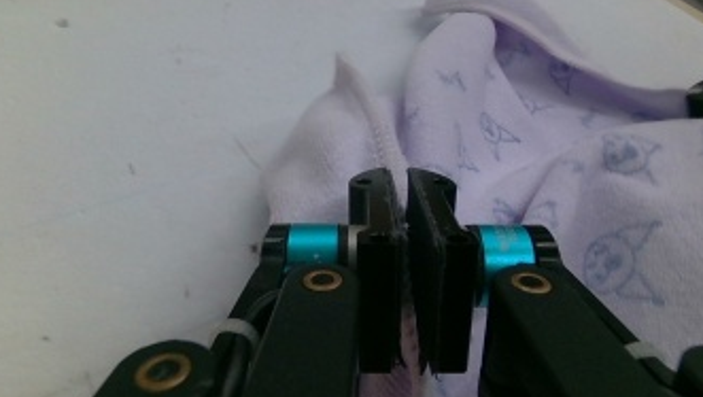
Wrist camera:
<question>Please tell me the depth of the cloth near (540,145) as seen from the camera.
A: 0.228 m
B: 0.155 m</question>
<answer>A</answer>
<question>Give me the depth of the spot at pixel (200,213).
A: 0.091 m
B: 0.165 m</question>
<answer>B</answer>
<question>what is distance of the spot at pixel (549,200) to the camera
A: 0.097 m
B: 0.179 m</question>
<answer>B</answer>
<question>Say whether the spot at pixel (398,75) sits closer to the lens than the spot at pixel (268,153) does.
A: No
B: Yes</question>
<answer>A</answer>
